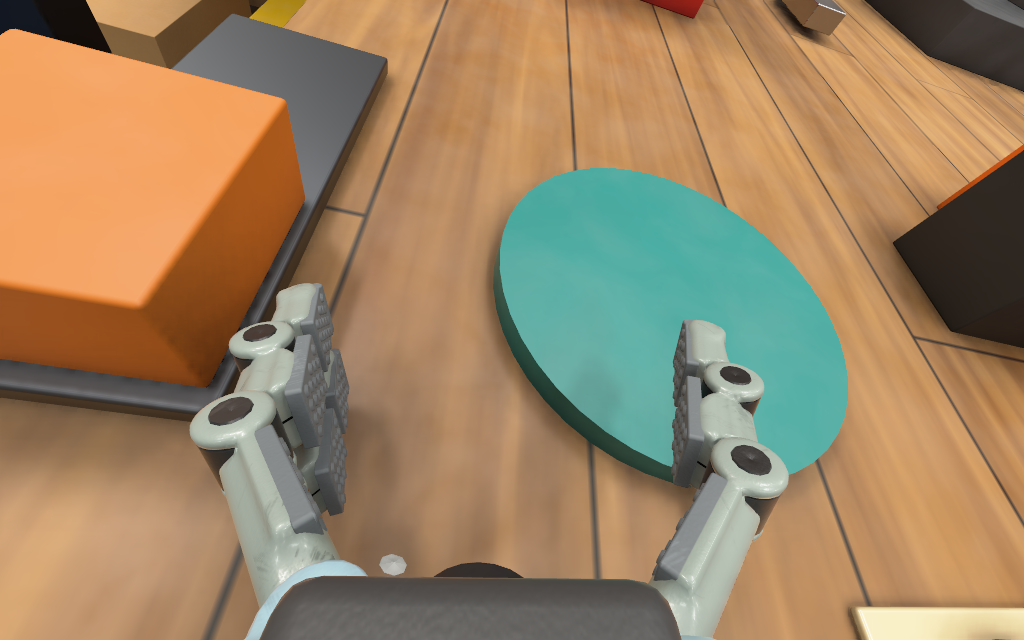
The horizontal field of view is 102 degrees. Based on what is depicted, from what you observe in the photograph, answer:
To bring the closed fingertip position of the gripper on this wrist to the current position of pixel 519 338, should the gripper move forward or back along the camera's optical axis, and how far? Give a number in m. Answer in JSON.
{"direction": "forward", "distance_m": 0.038}

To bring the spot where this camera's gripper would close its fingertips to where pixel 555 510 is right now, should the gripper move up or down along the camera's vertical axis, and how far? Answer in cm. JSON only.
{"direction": "down", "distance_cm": 6.7}

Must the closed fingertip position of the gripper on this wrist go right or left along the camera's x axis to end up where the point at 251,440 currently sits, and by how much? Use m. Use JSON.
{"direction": "left", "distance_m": 0.047}

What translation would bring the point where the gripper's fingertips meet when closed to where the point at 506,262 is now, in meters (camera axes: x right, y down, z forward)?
(-0.001, -0.035, 0.059)

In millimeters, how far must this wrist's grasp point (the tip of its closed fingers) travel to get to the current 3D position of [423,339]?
56

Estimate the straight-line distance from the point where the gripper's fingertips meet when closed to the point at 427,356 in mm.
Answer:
52

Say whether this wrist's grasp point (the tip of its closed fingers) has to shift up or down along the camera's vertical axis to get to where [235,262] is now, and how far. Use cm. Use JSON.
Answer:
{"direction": "up", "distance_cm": 2.7}

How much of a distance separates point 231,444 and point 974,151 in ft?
2.73

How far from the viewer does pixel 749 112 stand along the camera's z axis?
422 millimetres

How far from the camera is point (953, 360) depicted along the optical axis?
27.8 centimetres

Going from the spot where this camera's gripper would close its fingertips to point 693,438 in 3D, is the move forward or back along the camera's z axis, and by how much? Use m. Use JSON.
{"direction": "back", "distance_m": 0.050}

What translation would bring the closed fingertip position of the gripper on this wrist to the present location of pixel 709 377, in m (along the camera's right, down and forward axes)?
(0.056, 0.009, -0.033)

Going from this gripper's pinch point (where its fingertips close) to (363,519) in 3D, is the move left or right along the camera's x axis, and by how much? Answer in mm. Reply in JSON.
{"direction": "left", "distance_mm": 49}

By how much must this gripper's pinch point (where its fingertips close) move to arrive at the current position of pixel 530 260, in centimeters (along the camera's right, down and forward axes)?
(1.1, -3.7, 6.3)

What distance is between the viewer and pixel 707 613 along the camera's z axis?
0.225 feet

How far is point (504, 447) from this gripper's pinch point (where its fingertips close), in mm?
50

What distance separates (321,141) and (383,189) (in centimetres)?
3.9

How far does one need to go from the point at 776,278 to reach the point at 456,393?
20.8 cm

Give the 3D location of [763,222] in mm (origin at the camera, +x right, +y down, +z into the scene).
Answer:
(190, -74, 313)

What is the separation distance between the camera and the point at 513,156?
0.28 metres
